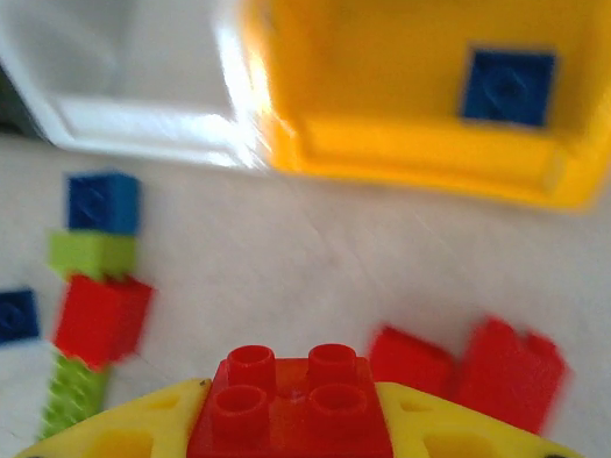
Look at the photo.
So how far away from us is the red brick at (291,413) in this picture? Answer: From where the picture was taken, the red brick at (291,413) is about 74 millimetres away.
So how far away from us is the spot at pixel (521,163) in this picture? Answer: From where the picture was taken, the spot at pixel (521,163) is about 161 millimetres away.
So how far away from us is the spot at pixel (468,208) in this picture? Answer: From where the picture was taken, the spot at pixel (468,208) is about 202 millimetres away.
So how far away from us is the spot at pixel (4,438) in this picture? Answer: From where the picture was taken, the spot at pixel (4,438) is about 264 millimetres away.
